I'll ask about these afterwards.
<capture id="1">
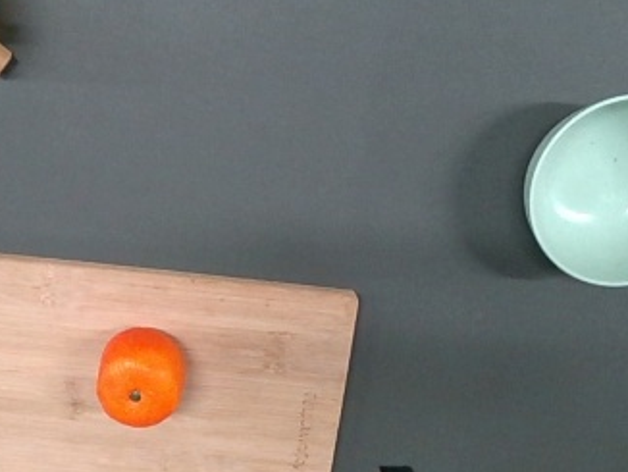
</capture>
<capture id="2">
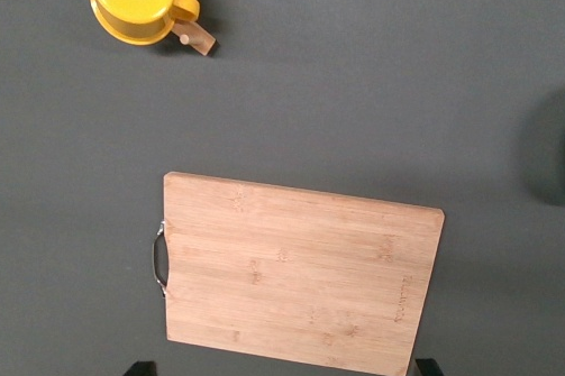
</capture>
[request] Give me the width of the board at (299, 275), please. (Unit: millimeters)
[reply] ~328 millimetres.
